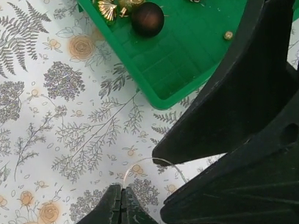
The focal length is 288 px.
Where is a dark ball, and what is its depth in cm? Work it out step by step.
Pixel: (148, 20)
Edges: (131, 25), (163, 15)
Size in the image = √((163 - 131)² + (25 - 15)²) = 34 px
Actual size ≈ 4.6 cm
Distance from the camera = focal length × actual size / size in the image = 288 × 4.6 / 34 = 39.0 cm
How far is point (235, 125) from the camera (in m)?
0.17
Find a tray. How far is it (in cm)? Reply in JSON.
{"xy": [181, 58], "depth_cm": 43.6}
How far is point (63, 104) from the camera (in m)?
0.43
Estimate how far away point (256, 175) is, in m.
0.12
